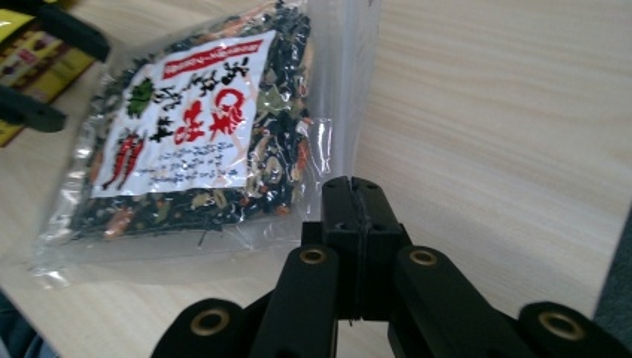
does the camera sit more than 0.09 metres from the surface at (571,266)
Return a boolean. true
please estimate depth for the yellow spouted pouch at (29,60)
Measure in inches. About 10.4 inches from the camera.
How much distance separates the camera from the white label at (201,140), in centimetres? 18.8 centimetres, roughly.
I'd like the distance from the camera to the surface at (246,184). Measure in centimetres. It's roughly 17.1 centimetres from the lens.
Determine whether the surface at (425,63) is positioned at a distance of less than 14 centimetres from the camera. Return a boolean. false
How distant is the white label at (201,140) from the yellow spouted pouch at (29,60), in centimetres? Estimated: 20.2 centimetres.
